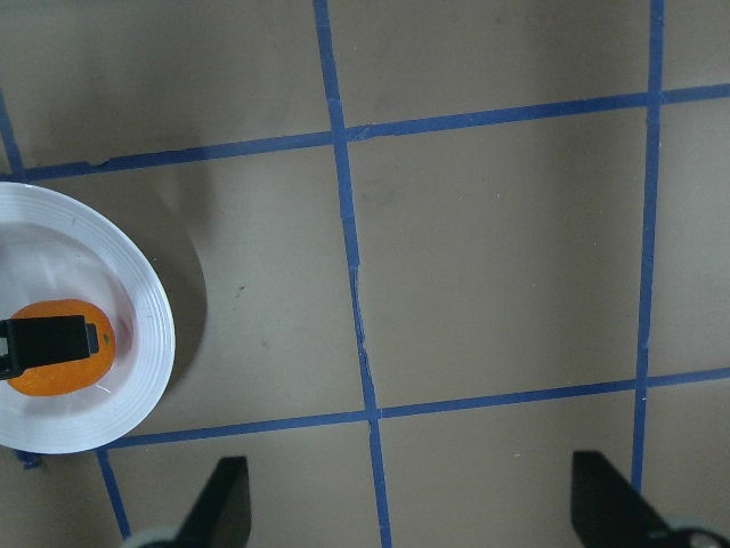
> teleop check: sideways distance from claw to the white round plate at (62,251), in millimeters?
Roughly 245 mm to the left.
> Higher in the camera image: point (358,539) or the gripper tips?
The gripper tips are higher in the camera image.
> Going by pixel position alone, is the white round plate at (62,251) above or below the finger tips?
In the image, the white round plate at (62,251) is above the finger tips.
